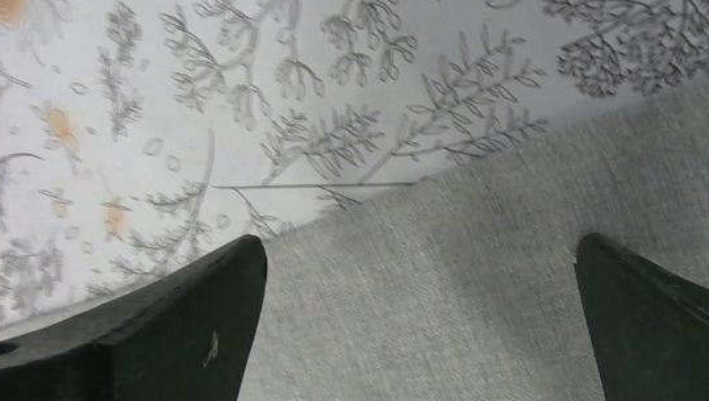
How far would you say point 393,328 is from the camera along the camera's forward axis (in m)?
0.181

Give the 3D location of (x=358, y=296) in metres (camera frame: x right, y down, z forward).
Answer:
(0.002, 0.031, 0.187)

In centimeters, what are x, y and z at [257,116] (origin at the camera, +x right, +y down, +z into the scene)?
(-3.2, -2.9, 19.7)

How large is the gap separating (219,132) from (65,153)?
0.094m

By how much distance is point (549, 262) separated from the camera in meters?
0.148

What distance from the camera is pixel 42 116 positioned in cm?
26.4

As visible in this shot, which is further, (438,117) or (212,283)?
(438,117)

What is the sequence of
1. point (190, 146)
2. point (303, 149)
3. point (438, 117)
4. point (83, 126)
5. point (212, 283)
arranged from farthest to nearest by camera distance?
point (83, 126), point (190, 146), point (303, 149), point (438, 117), point (212, 283)

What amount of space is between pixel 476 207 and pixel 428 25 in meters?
0.052

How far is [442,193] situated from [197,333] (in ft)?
0.263

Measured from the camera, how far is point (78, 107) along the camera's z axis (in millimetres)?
248

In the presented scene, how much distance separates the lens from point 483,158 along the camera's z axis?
0.511 feet

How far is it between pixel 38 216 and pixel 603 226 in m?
0.259

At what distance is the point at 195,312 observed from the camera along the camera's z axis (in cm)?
11.0

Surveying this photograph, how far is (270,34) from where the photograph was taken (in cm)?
18.4

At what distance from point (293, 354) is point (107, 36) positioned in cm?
13.9

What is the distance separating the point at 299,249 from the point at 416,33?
8.6 cm

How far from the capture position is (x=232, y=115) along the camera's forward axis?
0.665 feet

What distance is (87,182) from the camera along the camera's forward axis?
0.259m

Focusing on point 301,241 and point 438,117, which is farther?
point 301,241

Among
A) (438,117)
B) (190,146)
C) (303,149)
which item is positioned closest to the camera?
(438,117)

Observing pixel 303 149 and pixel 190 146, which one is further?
pixel 190 146

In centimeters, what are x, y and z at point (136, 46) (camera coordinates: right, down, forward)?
(-8.0, -5.7, 21.9)
